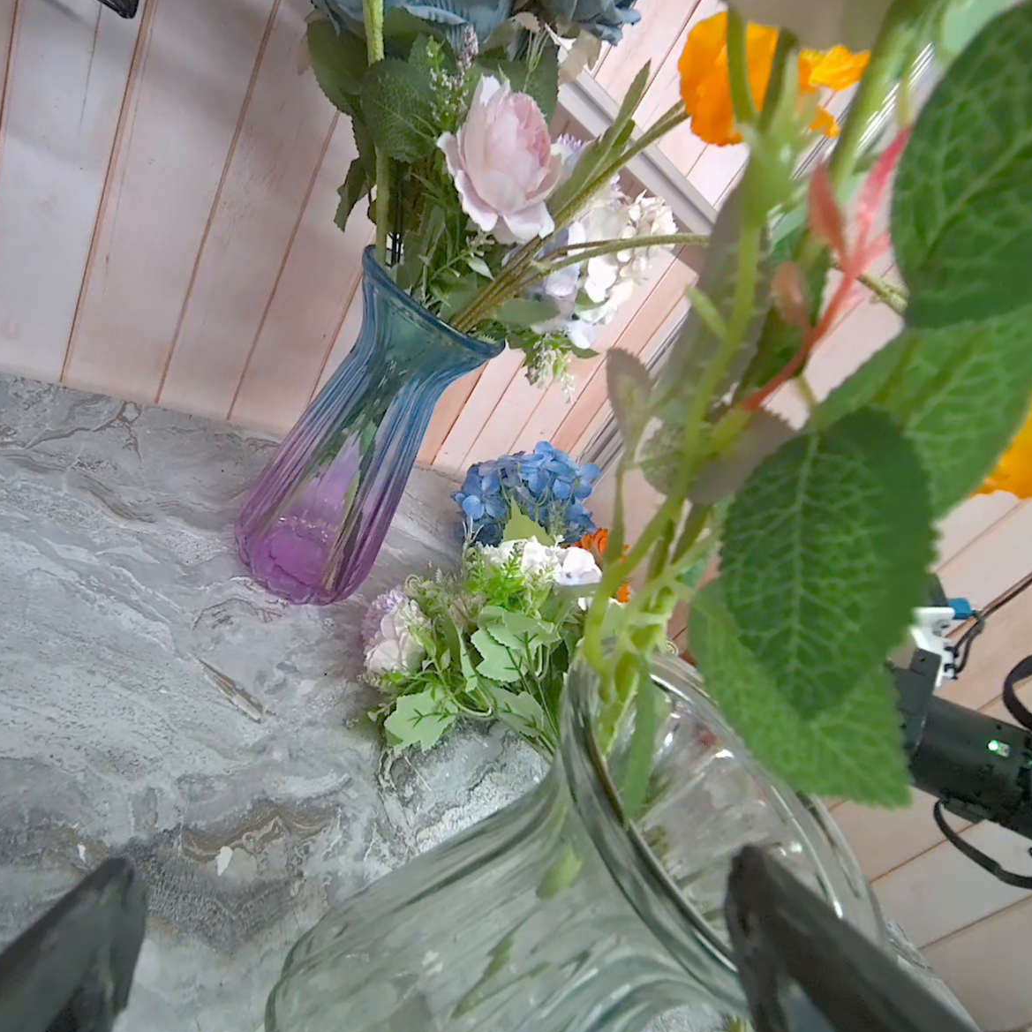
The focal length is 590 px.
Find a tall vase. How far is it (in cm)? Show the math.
Position in the image: (333, 481)
Endpoints: (263, 585), (427, 311)
Size in pixels = sqrt((427 - 263)**2 + (585 - 311)**2) = 319 px
True size ~ 20.8 cm
Distance = focal length * true size / size in pixels = 590 * 20.8 / 319 = 38.5 cm
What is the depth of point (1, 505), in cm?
35.9
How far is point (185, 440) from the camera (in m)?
0.50
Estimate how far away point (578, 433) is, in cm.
85.8
